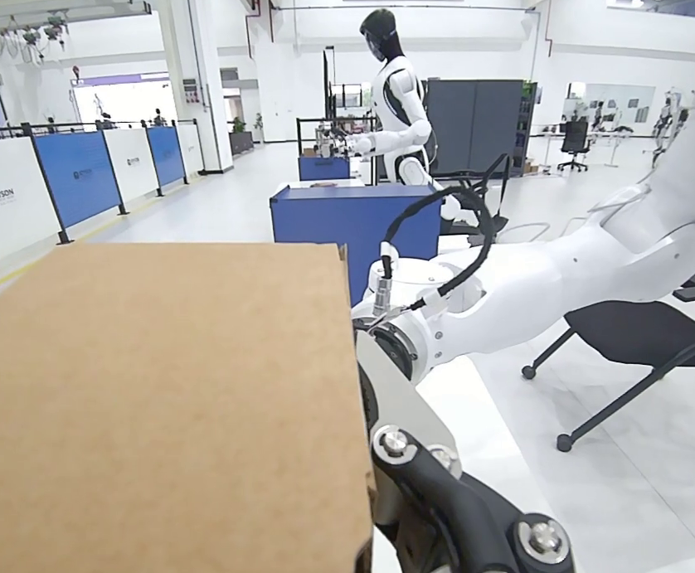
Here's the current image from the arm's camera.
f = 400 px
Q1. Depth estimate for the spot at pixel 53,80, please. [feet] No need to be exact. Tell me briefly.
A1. Roughly 20 ft.

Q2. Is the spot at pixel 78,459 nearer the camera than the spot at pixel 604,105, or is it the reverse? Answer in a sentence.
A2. The spot at pixel 78,459 is closest.

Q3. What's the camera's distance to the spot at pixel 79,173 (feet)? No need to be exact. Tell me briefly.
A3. Maybe 14 ft.

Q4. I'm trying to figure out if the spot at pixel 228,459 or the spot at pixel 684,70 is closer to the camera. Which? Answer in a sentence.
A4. The spot at pixel 228,459 is nearer the lens.

